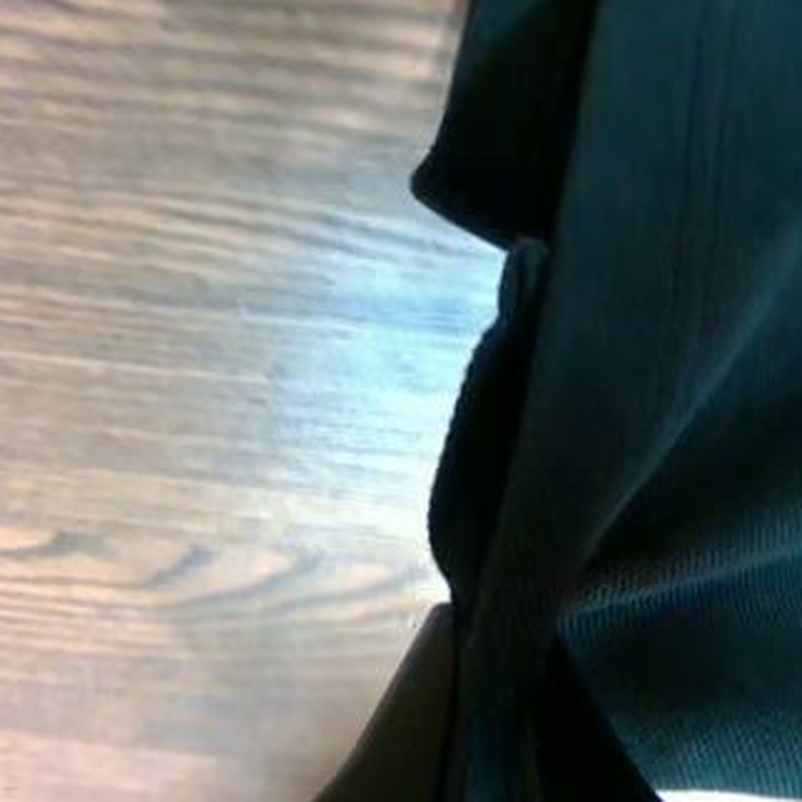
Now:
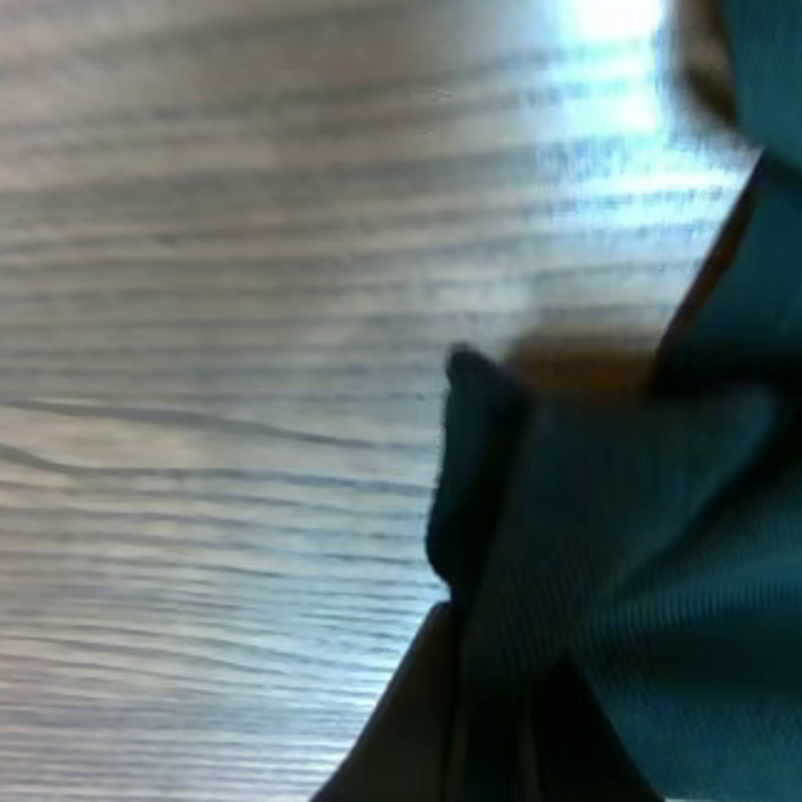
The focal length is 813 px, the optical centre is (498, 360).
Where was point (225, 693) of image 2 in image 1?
[335, 278]
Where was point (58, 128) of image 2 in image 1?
out of view
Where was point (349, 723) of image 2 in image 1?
[462, 319]
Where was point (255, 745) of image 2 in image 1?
[364, 337]
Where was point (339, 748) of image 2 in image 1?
[450, 345]
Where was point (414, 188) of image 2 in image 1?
out of view
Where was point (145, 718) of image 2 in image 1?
[253, 301]
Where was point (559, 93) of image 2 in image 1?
out of view
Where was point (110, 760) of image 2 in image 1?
[219, 345]
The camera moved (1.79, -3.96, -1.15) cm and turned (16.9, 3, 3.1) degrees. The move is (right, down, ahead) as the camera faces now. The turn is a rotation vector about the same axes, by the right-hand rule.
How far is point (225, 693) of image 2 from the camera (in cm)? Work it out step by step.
Same point in image 1: (335, 278)
Lens distortion: small
Without the rotation = (335, 278) rotated by (-16.9, -3, -3.1) degrees = (289, 531)
Disparity in y = 531 − 693 = -162 px
Pixels from centre = 531 − 360 = 171 px
Depth = (focal length × move down − pixels from centre × move ahead) ÷ disparity = (813 × (-3.96) − 171 × (-1.15)) ÷ (-162) = (-3219.48 − (-196.65)) ÷ (-162) = -3022.83 ÷ (-162) = 18.7 cm
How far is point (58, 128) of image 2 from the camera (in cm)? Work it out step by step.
Same point in image 1: out of view, so can't triangulate
Estimated depth ≈ 14.0 cm
